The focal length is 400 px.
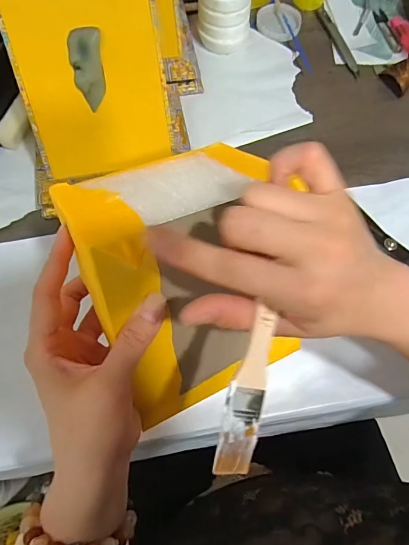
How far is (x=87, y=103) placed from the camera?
1.417ft

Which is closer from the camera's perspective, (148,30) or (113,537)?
(113,537)

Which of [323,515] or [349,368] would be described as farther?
[349,368]

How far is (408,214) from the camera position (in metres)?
0.500

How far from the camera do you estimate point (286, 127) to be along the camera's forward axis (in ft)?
1.821

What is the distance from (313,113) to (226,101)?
128mm

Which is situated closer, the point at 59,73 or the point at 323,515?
the point at 323,515

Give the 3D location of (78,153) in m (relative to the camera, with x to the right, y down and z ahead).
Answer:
(-0.144, -0.137, 0.455)

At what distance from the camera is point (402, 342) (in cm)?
25.4

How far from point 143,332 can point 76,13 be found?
1.099 ft

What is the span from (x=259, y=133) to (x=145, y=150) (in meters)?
0.180

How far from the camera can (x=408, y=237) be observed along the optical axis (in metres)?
0.493

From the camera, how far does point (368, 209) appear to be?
0.498 m

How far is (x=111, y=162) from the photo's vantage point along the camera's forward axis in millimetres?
468

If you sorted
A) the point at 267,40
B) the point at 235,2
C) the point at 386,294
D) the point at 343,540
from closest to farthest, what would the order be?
the point at 386,294, the point at 343,540, the point at 235,2, the point at 267,40

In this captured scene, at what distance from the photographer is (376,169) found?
0.545 meters

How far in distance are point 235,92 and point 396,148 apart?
25.0 centimetres

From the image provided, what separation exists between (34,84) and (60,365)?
31.1cm

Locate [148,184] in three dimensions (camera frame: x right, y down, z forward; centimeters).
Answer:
(-4.0, -6.4, 28.6)

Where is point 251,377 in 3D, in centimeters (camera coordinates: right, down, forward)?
(2.5, 5.6, 21.2)

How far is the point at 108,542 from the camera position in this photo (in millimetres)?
279

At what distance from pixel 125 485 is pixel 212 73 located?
0.555 m

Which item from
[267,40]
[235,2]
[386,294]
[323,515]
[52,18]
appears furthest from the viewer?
[267,40]
